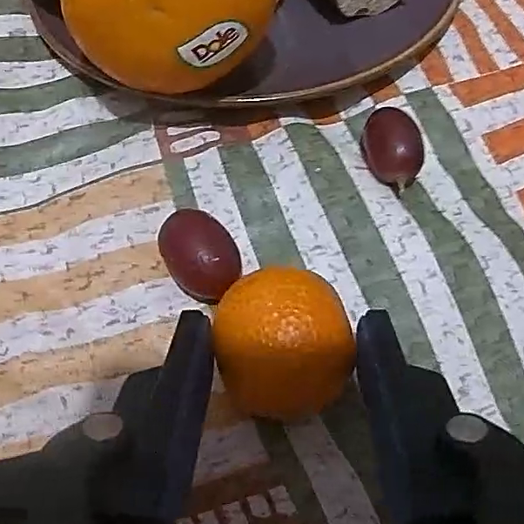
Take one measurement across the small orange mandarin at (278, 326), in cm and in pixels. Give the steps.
Physical span ≈ 3.6 cm
Edge pixels: (259, 269), (308, 416)
Span in pixels = √((308 - 259)² + (416 - 269)²) = 155 px
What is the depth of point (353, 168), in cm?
17.0
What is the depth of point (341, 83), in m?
0.173
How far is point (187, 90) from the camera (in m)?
0.159
